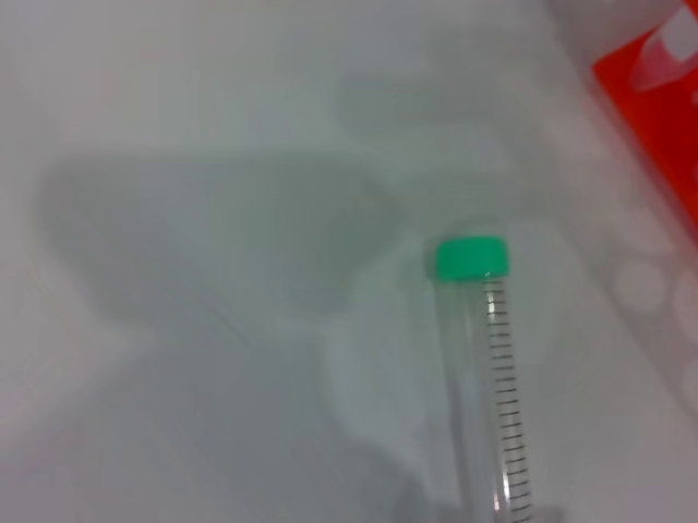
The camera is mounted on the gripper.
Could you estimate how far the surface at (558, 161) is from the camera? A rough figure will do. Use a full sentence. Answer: The surface at (558, 161) has a depth from the camera of 22 cm.
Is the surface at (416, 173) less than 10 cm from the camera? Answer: No.
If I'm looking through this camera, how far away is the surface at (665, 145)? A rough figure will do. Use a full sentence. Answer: The depth of the surface at (665, 145) is 21 cm.
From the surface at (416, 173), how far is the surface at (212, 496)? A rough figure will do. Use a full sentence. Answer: The actual distance between the surface at (416, 173) and the surface at (212, 496) is close to 11 cm.
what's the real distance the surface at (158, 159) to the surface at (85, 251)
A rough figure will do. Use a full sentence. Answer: The distance of the surface at (158, 159) from the surface at (85, 251) is about 3 cm.
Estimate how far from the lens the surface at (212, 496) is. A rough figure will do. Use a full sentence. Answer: As far as I can tell, the surface at (212, 496) is 19 cm from the camera.
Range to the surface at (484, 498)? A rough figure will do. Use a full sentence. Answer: In camera coordinates, the surface at (484, 498) has a depth of 20 cm.
